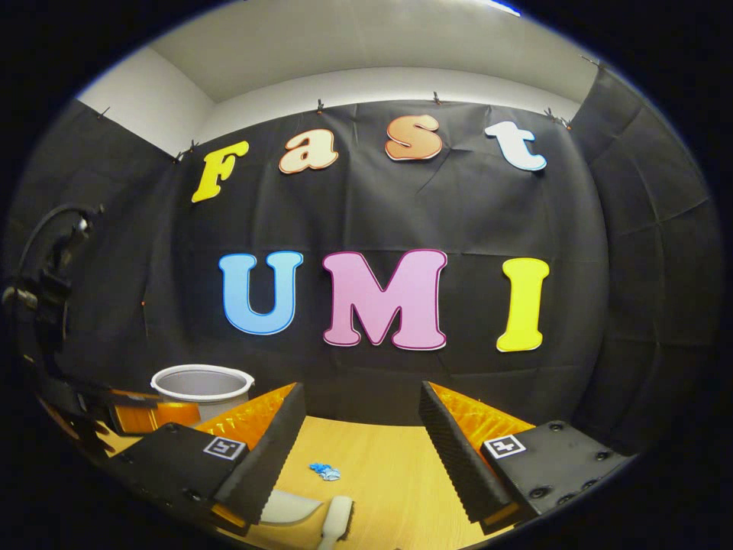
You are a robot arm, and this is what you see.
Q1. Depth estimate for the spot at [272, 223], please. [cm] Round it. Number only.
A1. 75

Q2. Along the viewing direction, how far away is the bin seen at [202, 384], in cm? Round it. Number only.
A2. 46

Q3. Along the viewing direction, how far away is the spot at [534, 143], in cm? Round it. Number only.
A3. 62

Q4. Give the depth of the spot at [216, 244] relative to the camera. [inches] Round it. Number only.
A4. 31

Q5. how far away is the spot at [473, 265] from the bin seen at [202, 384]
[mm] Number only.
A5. 799

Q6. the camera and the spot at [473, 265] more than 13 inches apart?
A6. yes

